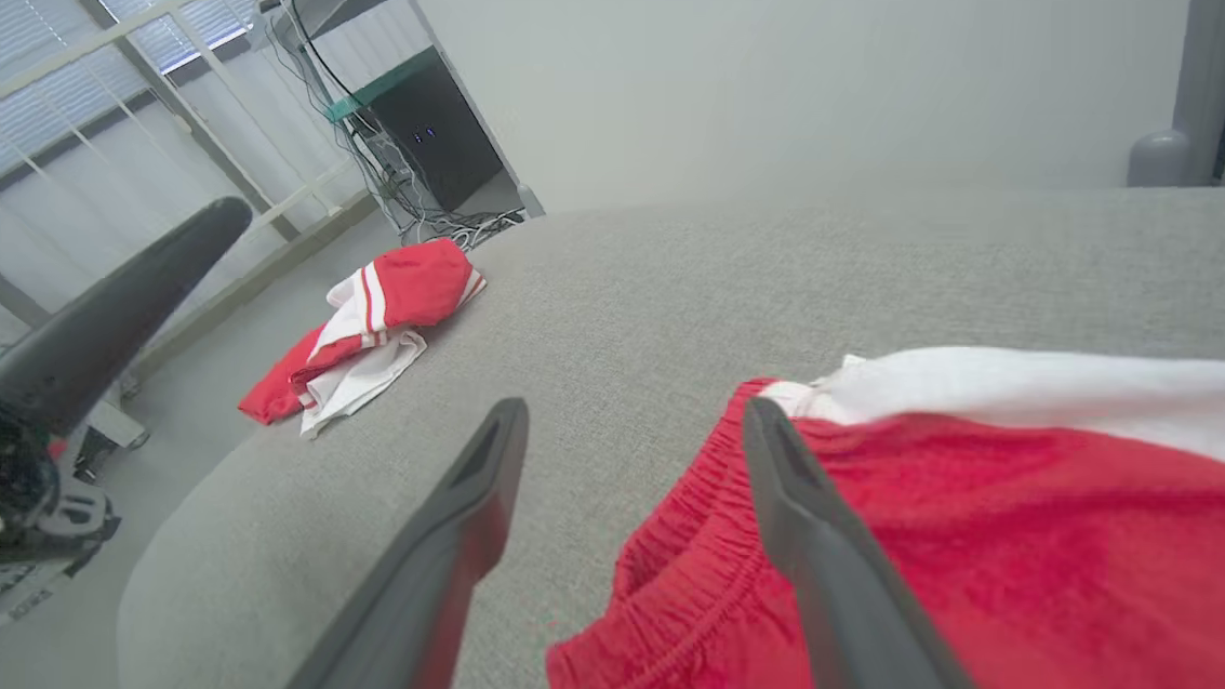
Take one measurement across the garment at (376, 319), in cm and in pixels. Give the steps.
Real span ~ 19.8 cm
Endpoints: (279, 417), (453, 243)
Span in the image = sqrt((453 - 279)**2 + (417 - 243)**2) = 246 px
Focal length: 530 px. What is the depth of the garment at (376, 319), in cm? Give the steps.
Depth = focal length * real span / span in the image = 530 * 19.8 / 246 = 42.7 cm
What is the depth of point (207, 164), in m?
2.577
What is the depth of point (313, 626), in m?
0.241
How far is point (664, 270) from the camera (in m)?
0.329
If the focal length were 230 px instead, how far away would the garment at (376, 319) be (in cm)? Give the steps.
Depth = focal length * real span / span in the image = 230 * 19.8 / 246 = 18.5 cm
